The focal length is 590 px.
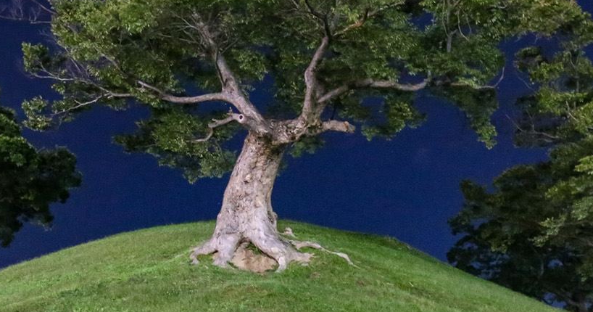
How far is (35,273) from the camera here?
2036cm

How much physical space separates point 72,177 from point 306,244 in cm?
1675

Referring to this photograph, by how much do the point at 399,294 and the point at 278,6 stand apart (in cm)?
958

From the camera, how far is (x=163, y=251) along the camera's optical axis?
20941mm

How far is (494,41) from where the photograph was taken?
20.5 metres

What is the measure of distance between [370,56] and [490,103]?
6346 millimetres

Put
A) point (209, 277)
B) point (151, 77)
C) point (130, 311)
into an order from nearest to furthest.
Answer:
point (130, 311)
point (209, 277)
point (151, 77)

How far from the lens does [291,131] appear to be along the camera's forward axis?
20.1m

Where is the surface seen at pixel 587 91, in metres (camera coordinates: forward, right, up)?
(23.96, 12.11, 2.75)

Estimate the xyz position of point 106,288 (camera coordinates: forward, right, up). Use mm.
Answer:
(16413, -5032, -3437)

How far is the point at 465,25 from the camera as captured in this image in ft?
65.6

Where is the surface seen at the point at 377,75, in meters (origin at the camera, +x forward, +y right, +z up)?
(20.62, 2.89, 2.90)

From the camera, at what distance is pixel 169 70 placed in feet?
70.3

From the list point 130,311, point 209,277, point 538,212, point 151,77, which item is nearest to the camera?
point 130,311

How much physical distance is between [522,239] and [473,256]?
3.21 m

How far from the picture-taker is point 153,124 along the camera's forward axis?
23838 mm

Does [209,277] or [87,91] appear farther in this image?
[87,91]

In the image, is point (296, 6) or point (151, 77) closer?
point (296, 6)

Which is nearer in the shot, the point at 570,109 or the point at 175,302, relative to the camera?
the point at 175,302

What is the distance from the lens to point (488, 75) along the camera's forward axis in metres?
20.6

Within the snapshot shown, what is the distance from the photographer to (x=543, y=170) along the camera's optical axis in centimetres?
3026

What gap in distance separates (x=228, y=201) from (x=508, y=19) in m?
11.4

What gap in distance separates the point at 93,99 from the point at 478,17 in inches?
558
